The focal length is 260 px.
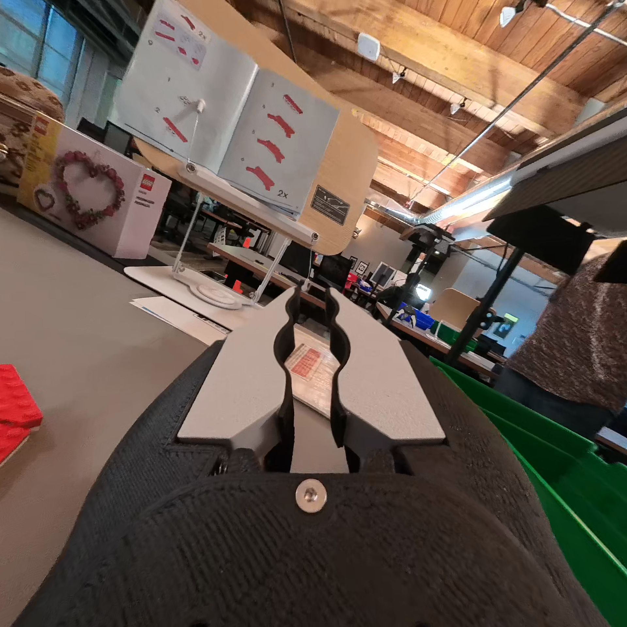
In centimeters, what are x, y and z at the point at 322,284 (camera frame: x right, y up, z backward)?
(9.6, 31.3, -282.1)

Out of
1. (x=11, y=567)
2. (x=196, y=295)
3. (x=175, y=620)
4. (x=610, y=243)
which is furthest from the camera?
(x=610, y=243)

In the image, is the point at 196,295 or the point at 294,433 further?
the point at 196,295

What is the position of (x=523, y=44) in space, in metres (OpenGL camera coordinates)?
(1.945, 2.490, -2.438)

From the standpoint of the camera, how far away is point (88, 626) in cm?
3.7

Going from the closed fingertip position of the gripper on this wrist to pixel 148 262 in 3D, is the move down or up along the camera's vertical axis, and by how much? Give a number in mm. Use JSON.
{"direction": "up", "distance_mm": 75}

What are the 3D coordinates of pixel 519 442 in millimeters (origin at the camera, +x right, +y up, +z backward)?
(240, -150, -307)

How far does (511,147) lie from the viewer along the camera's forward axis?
12.248 feet

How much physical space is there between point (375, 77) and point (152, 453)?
5118 mm

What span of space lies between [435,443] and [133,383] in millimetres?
215

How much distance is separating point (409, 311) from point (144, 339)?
1686 millimetres

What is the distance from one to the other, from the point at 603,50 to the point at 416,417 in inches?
153.04

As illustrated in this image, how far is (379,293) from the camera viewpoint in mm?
3780

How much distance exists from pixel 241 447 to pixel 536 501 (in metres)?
0.064

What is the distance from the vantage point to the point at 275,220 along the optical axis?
0.387 m

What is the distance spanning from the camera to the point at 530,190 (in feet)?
1.186

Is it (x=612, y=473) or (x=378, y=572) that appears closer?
(x=378, y=572)

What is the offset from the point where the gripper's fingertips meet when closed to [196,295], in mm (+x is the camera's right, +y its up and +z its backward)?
(-180, 14, -251)

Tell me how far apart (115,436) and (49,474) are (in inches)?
1.28

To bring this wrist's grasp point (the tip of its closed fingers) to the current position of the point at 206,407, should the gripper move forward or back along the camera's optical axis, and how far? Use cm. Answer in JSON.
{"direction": "back", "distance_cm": 8.2}

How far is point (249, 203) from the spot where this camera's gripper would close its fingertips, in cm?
26.6

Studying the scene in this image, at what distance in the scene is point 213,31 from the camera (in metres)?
0.337

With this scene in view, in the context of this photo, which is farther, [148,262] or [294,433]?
[148,262]

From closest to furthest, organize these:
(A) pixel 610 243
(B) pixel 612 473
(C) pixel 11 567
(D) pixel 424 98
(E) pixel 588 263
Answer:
(C) pixel 11 567 < (B) pixel 612 473 < (E) pixel 588 263 < (D) pixel 424 98 < (A) pixel 610 243

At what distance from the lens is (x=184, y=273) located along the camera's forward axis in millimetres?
472

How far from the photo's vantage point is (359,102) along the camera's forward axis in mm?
3927

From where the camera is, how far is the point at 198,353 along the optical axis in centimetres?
27.6
